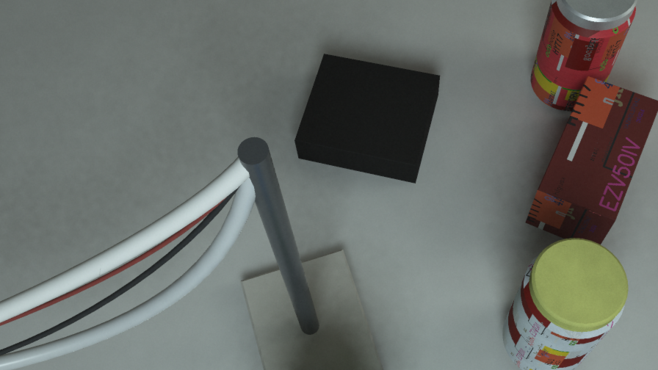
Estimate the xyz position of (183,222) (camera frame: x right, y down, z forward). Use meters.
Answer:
(-0.080, 0.020, 0.431)

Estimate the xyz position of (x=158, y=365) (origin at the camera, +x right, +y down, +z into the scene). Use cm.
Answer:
(-14.7, 15.6, 68.3)

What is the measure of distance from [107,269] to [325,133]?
32.1 centimetres

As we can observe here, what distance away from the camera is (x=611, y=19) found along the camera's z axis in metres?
0.64

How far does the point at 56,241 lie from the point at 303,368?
0.887ft

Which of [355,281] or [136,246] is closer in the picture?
[136,246]

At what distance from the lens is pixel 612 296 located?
1.745 ft

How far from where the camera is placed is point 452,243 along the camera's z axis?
0.71 metres

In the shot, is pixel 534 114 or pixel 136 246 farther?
pixel 534 114

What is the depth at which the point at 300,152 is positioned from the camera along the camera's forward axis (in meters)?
0.75

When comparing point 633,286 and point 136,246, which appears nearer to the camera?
point 136,246

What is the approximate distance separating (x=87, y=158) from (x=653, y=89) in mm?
561

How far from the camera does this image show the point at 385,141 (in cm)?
72.4

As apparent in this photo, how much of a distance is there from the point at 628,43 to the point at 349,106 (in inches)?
11.68

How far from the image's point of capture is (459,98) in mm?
781

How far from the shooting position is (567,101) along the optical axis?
74.5cm

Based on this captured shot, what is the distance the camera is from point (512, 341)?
630 mm
